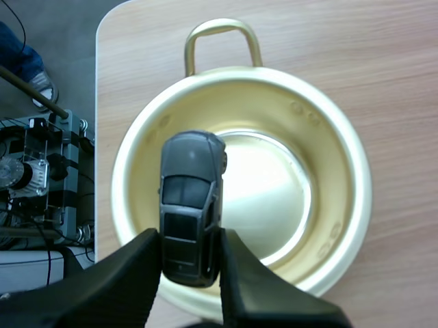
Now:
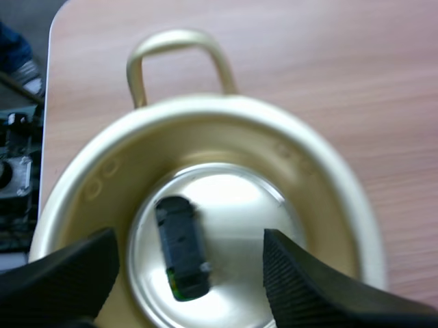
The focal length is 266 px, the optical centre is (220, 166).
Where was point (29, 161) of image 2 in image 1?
[46, 163]
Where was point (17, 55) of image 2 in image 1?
[30, 67]
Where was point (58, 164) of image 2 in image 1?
[110, 138]
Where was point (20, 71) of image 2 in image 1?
[34, 81]
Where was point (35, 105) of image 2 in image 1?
[48, 113]
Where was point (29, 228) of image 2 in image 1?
[45, 226]
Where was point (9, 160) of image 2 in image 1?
[27, 162]
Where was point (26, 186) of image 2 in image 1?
[43, 186]
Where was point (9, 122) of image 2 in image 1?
[30, 126]
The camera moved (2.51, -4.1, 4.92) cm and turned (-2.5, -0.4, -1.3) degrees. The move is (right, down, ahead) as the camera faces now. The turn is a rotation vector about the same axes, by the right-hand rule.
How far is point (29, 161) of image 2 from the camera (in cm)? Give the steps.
Match in image 1: (46, 163)
Lens distortion: small
With the camera's turn undone = (46, 163) rotated by (2.5, 0.4, 1.3) degrees = (49, 148)
Shift in x = 49 − 29 = 20 px
Pixels from centre = 49 − 220 = -171 px
Depth = (focal length × move right − pixels from centre × move ahead) ÷ shift = (266 × 2.51 − (-171) × 4.92) ÷ 20 = (667.66 − (-841.32)) ÷ 20 = 1508.98 ÷ 20 = 75.4 cm
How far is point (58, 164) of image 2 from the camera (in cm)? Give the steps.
Match in image 1: (110, 138)
Lens distortion: small
With the camera's turn undone = (110, 138) rotated by (2.5, 0.4, 1.3) degrees = (112, 124)
Shift in x = 112 − 58 = 54 px
Pixels from centre = 112 − 220 = -108 px
Depth = (focal length × move right − pixels from centre × move ahead) ÷ shift = (266 × 2.51 − (-108) × 4.92) ÷ 54 = (667.66 − (-531.36)) ÷ 54 = 1199.02 ÷ 54 = 22.2 cm
